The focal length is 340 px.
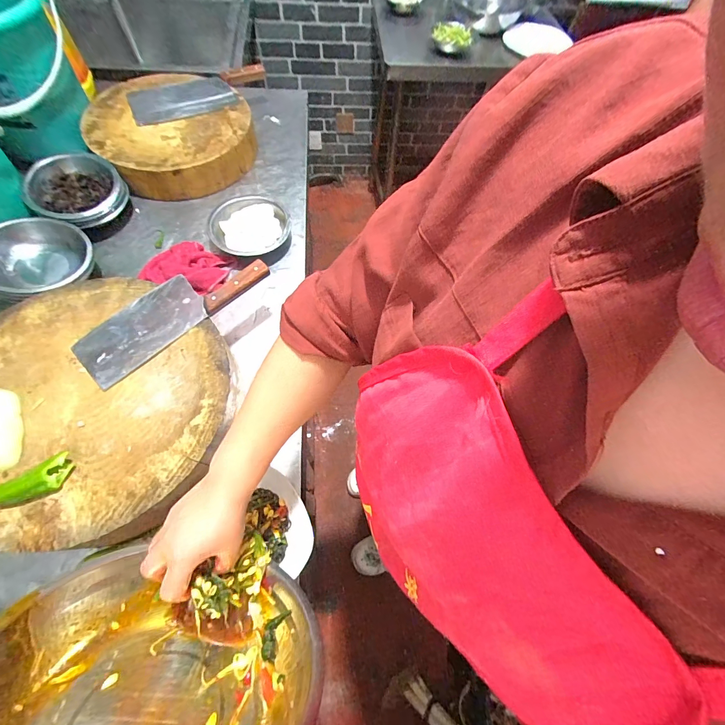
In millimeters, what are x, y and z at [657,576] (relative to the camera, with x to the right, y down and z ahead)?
(111, 80, 127)

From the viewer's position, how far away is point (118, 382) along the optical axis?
486 millimetres

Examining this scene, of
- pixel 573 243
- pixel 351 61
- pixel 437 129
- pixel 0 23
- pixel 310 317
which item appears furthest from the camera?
pixel 437 129

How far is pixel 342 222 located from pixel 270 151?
0.936 metres

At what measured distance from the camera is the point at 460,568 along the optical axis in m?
0.206

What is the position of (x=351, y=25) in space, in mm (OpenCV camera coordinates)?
(-40, -1214, 1219)

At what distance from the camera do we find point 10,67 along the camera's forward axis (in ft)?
1.965

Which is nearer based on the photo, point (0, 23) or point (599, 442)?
point (599, 442)

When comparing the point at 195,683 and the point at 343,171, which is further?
the point at 343,171

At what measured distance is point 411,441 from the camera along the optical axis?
0.750 ft

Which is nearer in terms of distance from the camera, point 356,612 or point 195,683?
point 195,683

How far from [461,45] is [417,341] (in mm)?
1298

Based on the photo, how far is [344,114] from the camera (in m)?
1.507

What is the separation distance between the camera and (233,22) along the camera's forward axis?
1.175 m

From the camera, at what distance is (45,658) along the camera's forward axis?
0.977 ft

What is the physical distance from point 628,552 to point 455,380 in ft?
0.344

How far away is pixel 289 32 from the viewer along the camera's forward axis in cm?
125.2

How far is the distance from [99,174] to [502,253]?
84.8 cm

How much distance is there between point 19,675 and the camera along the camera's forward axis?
11.06 inches

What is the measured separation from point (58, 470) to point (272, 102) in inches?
38.60

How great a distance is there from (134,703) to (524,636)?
35.4 centimetres

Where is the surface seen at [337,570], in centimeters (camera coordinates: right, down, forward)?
(-8.5, 69.9, 113.8)

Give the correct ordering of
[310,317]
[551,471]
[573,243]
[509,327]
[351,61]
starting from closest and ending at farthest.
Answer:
[573,243]
[551,471]
[509,327]
[310,317]
[351,61]
